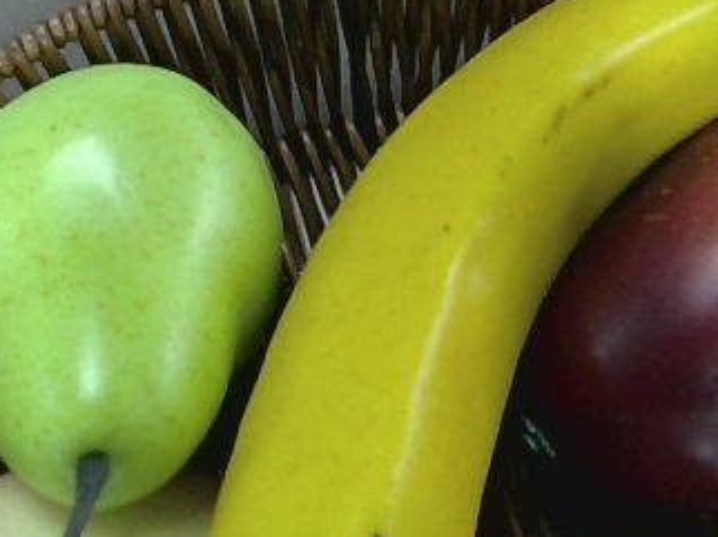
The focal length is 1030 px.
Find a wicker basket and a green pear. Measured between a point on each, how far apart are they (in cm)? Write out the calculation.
Wicker basket: at (319, 38), depth ≈ 23.0 cm
Green pear: at (92, 250), depth ≈ 17.0 cm
Difference across the image ≈ 5.9 cm
Depth difference = 23.0 − 17.0 = 6.0 cm
Total distance = √(difference across the image² + depth difference²) = √(5.9² + 6.0²) = 8.4 cm
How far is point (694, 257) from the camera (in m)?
0.175
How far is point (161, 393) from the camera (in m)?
0.166
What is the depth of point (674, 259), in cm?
17.6
